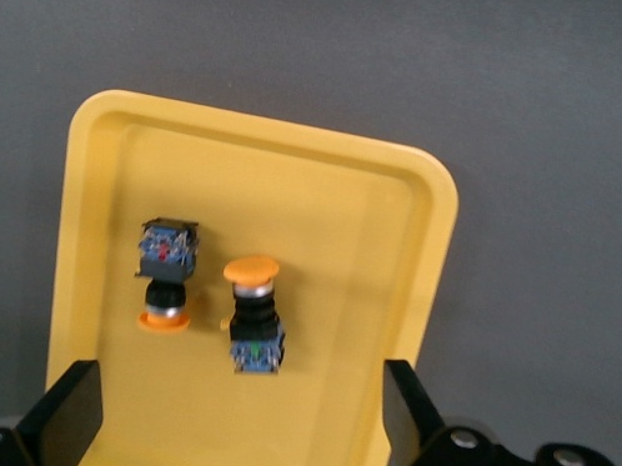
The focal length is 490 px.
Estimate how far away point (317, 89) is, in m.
0.332
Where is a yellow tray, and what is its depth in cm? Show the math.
Location: (354, 214)
Endpoints: (55, 286), (415, 356)
Span in pixels = √((415 − 55)² + (356 − 286)²) = 367 px
True span ≈ 26.4 cm
Depth = focal length × true span / span in pixels = 490 × 26.4 / 367 = 35.2 cm
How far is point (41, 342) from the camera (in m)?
0.412
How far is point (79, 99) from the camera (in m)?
0.367
